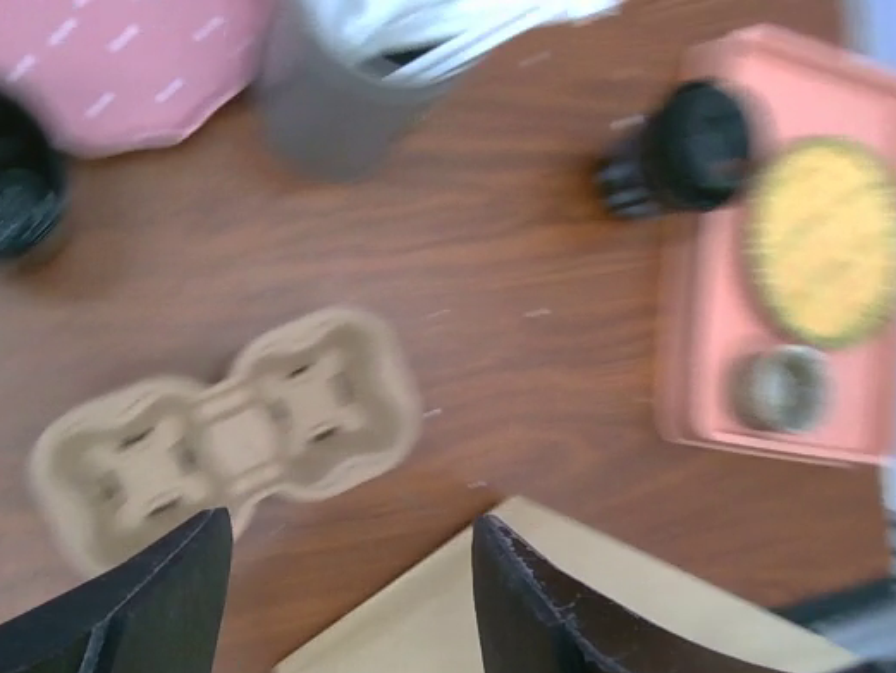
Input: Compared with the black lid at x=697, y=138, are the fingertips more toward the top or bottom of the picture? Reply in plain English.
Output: The fingertips are nearer the bottom of the picture than the black lid at x=697, y=138.
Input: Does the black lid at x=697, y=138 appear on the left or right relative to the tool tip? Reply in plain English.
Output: To center on the black lid at x=697, y=138, the arm must translate right.
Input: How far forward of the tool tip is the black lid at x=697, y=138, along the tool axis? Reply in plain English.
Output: Along the tool axis, the black lid at x=697, y=138 sits beyond the tool tip by 34.5 centimeters.
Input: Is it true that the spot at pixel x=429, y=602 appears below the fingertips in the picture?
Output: Yes.
